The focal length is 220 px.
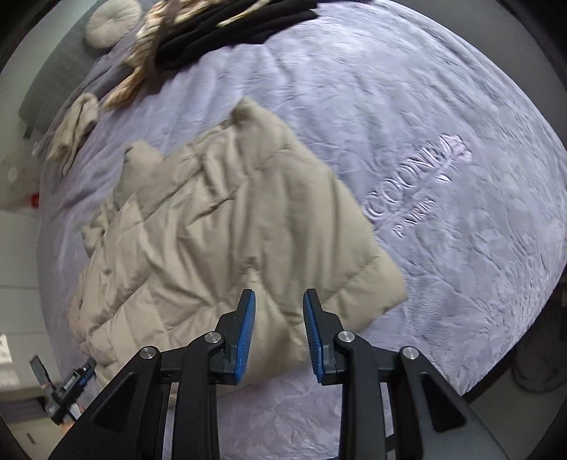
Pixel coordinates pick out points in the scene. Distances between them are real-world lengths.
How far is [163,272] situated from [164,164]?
0.143m

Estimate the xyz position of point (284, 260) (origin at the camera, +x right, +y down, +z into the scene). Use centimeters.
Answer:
(0.4, 1.8, 19.0)

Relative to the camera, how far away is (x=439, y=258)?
17.9 cm

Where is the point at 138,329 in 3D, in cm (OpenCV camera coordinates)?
(-16.7, 10.6, 20.4)

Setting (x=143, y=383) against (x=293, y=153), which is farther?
(x=293, y=153)

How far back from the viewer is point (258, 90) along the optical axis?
0.256 m

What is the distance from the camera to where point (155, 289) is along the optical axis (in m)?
0.211

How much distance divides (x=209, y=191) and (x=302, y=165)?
101mm

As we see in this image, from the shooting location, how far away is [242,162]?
22.0 cm

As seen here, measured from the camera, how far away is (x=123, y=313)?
216 millimetres

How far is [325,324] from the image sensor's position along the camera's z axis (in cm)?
8.9

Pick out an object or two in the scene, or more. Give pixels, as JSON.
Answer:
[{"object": "round cushion", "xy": [113, 21]}]

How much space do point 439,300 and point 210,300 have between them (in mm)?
225

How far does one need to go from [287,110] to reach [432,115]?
0.199m

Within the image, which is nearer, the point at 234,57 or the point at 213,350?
the point at 213,350

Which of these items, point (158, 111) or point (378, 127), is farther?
point (158, 111)

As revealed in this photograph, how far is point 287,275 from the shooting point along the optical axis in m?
0.188

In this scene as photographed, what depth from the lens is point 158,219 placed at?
0.752ft
